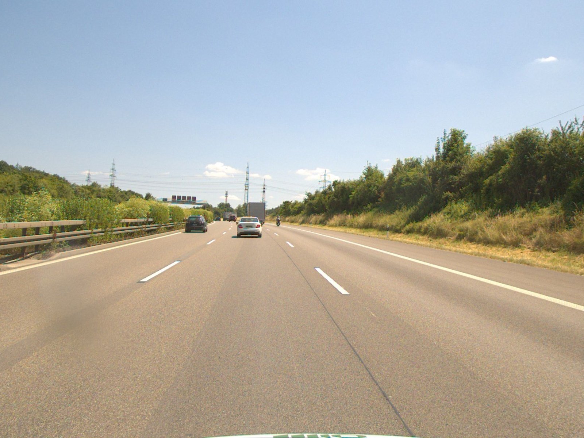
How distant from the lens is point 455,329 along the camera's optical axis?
26.7 feet

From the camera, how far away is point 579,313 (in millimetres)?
9675

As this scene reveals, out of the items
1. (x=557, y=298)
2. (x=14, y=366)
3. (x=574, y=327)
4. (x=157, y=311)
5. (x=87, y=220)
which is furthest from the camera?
(x=87, y=220)

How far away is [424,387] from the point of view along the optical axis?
17.6 feet

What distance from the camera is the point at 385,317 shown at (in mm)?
9076

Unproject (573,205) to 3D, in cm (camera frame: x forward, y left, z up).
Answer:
(2974, -1416, 64)

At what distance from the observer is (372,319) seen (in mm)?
8766

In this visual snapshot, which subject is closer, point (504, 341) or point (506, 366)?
point (506, 366)

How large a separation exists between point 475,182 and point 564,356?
41.5 meters

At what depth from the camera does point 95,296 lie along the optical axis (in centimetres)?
1104

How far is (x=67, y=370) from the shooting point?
581cm

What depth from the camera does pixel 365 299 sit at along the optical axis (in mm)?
11120

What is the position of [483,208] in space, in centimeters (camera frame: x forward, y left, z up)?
(3881, -1259, 64)

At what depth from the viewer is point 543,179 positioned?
107 feet

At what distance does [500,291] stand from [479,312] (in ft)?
9.96

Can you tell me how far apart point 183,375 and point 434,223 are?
38856 mm

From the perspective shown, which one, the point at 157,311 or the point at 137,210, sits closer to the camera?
the point at 157,311

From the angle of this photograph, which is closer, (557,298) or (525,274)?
(557,298)

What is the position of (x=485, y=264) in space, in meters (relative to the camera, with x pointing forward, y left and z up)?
(19.89, -6.53, -1.44)

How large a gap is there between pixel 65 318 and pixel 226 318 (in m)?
2.40

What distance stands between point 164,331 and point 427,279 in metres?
8.89

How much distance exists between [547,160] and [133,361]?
106ft

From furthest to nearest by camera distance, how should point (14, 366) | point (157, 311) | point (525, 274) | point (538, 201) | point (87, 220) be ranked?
point (538, 201)
point (87, 220)
point (525, 274)
point (157, 311)
point (14, 366)
